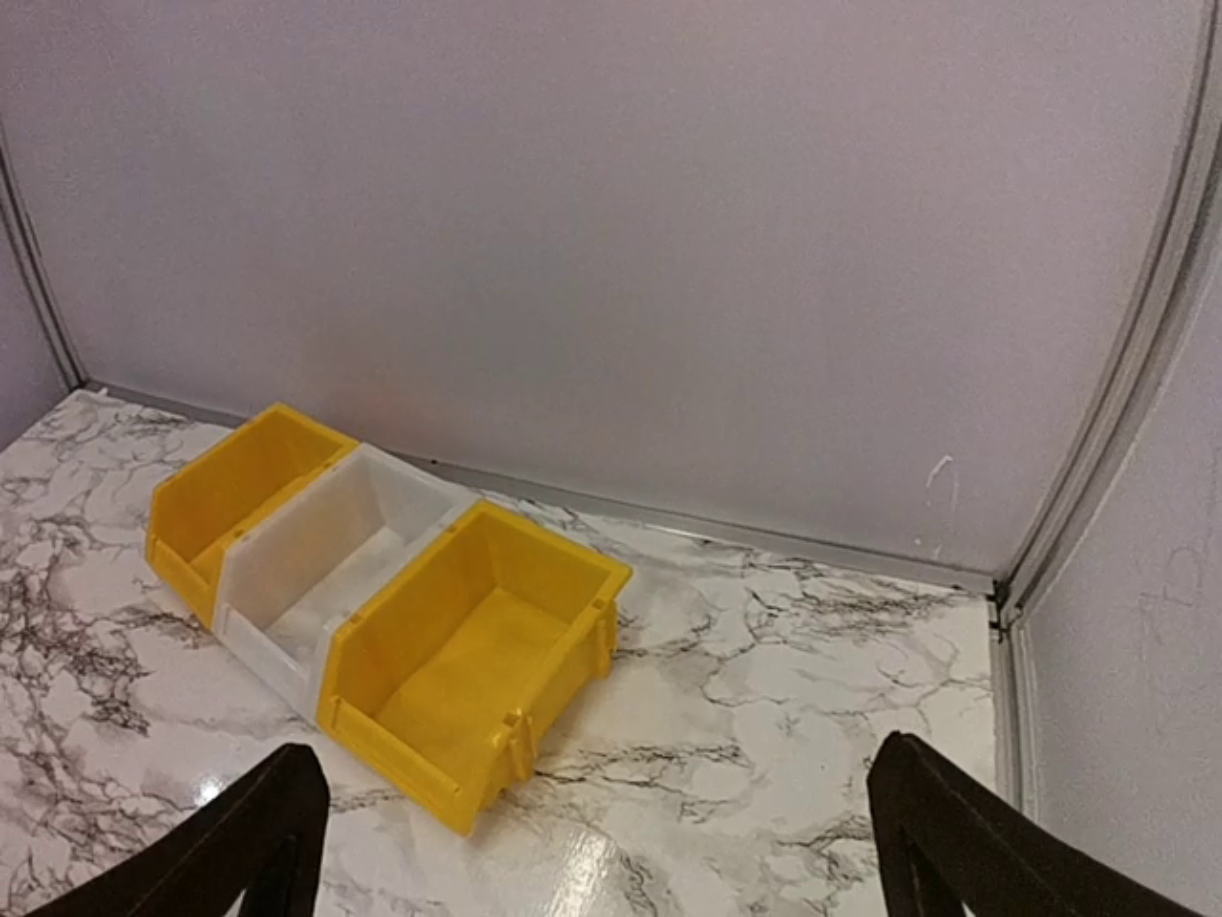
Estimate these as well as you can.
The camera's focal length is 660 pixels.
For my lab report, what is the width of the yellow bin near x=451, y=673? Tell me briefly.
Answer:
The width of the yellow bin near x=451, y=673 is 12.5 centimetres.
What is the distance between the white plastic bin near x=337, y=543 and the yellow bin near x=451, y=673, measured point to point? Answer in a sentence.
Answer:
The real-world distance between the white plastic bin near x=337, y=543 and the yellow bin near x=451, y=673 is approximately 14.7 centimetres.
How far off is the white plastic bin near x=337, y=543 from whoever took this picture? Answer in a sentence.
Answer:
The camera sees the white plastic bin near x=337, y=543 at a depth of 48.3 centimetres.
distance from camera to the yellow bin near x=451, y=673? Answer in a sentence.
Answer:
From where the picture was taken, the yellow bin near x=451, y=673 is about 41.5 centimetres away.
